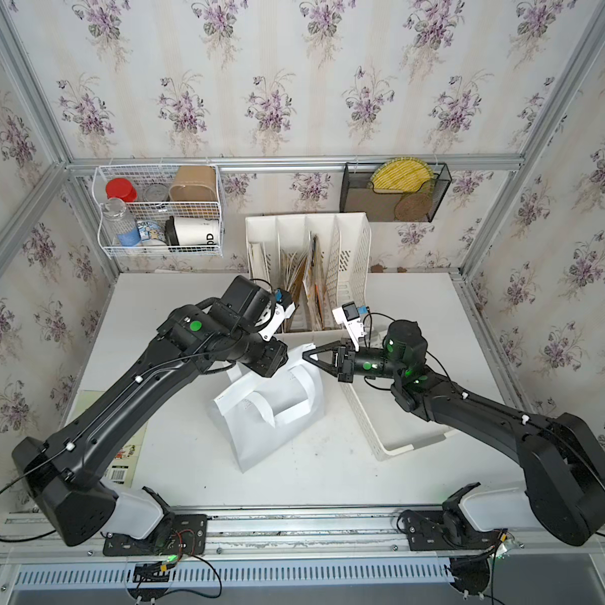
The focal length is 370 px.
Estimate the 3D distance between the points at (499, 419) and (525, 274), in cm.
67.9
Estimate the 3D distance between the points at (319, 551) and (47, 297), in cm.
85.7
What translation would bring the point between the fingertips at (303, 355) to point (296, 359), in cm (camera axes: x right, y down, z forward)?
-1.4, 0.6, -0.6
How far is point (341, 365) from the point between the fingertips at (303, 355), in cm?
7.9
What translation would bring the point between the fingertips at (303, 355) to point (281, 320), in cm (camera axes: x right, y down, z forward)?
-4.5, -7.4, -10.0
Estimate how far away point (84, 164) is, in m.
0.944
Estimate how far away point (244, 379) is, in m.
0.687
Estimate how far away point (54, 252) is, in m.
0.944
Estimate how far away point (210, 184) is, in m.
0.895
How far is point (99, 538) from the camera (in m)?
0.734
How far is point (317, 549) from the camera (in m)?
0.738
